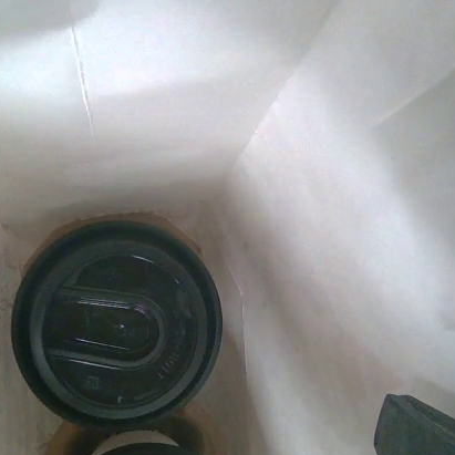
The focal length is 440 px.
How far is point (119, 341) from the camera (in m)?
0.176
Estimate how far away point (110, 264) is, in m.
0.175
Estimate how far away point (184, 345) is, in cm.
17.8
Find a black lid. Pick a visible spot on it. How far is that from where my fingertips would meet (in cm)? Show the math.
Where the fingertips would meet: pixel (177, 417), depth: about 9.6 cm
Black lid: pixel (116, 316), depth: about 17.6 cm
Forward = object depth - fingertip depth = 17.6 - 9.6 = 8.0 cm
Right of the fingertips: about -2.2 cm
Down from the fingertips: about -1.3 cm
Straight-line distance = sqrt(forward^2 + right^2 + down^2) = sqrt(8.0^2 + (-2.2)^2 + (-1.3)^2) = 8.4 cm
